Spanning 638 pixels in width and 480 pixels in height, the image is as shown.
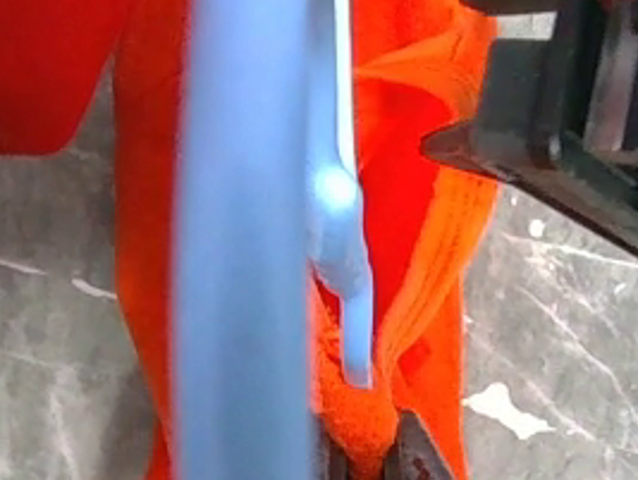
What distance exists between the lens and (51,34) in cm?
21.3

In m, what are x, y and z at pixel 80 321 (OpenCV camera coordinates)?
(-0.100, 0.035, 0.399)

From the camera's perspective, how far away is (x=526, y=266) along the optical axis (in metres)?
0.41

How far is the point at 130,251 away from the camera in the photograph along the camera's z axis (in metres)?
0.39

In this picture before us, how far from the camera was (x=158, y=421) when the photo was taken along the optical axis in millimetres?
395

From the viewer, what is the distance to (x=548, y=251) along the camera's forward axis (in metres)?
0.41

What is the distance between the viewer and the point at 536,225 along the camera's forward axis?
1.361 ft

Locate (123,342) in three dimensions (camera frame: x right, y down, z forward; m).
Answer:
(-0.082, 0.044, 0.399)

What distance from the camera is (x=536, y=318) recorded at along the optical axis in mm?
410

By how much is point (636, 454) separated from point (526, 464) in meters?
0.05

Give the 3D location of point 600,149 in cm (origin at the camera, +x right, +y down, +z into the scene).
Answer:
(4.6, -1.5, 15.2)

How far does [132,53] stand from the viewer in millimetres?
390

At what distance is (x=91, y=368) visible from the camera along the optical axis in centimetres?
39.7
